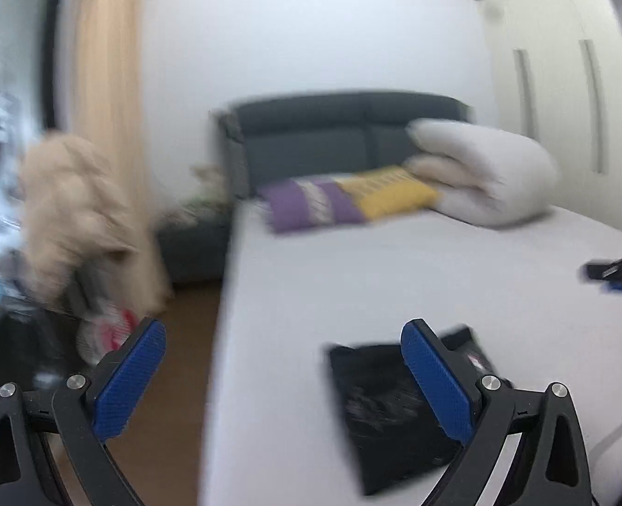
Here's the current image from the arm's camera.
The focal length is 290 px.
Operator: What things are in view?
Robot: A bed with a grey headboard, purple and yellow cushions, a rolled quilt, a folded black item, a beige jacket, a curtain, a nightstand, pale cabinet doors and a gripper.
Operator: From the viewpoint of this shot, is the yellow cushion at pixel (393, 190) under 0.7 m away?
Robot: No
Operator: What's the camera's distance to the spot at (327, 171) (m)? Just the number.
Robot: 2.02
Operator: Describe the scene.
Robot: This is a bedroom with a large bed covered in a white sheet, with pillows and a rolled-up quilt near the dark grey headboard. A folded black item lies on the bed close to the gripper's blue-padded fingers. On the left, a puffy beige jacket hangs over something near a curtain.
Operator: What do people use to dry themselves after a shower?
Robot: A towel
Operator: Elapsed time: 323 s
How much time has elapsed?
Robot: 323 seconds
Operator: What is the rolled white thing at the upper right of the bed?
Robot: A rolled-up quilt
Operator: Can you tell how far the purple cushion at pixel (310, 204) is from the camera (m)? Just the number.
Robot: 1.31
